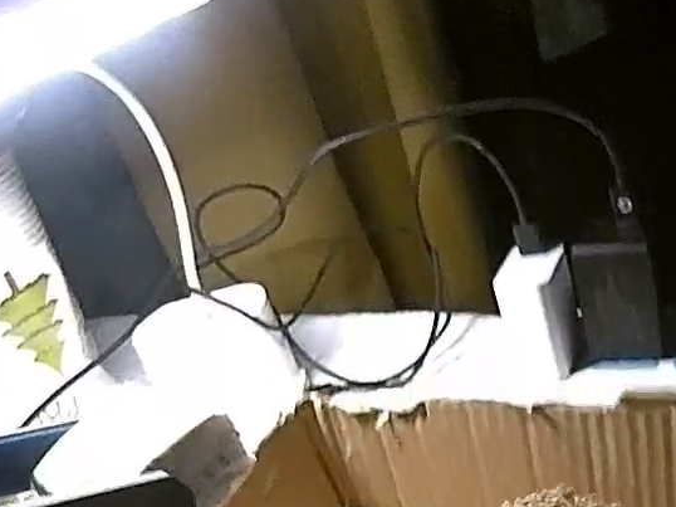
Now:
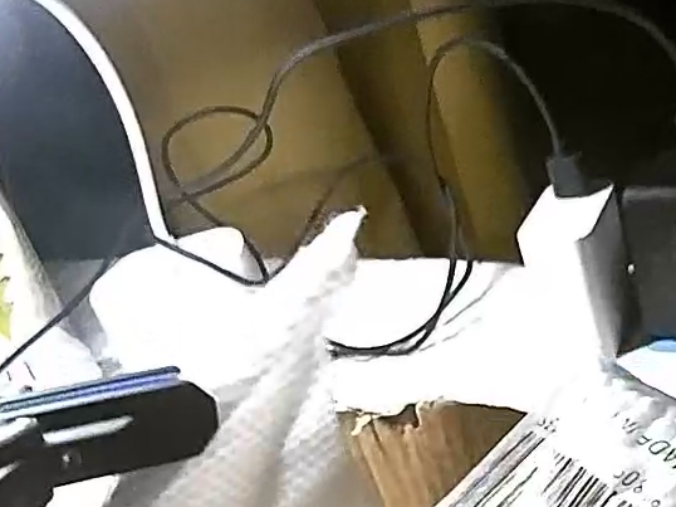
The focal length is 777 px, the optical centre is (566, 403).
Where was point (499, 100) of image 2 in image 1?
[472, 179]
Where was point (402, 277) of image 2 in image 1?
[394, 326]
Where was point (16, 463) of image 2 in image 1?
moved
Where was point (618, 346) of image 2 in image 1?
[570, 367]
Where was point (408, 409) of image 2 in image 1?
[416, 409]
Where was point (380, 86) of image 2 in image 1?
[364, 166]
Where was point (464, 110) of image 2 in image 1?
[436, 187]
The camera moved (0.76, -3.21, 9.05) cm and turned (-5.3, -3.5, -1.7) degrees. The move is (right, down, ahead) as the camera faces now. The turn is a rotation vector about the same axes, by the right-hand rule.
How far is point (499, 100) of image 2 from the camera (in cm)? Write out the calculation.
Match in image 1: (472, 179)
Lens distortion: too large to triangulate
Estimated depth ≈ 49.8 cm
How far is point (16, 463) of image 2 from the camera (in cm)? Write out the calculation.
Match in image 1: it moved, so can't triangulate
Estimated depth ≈ 12.7 cm
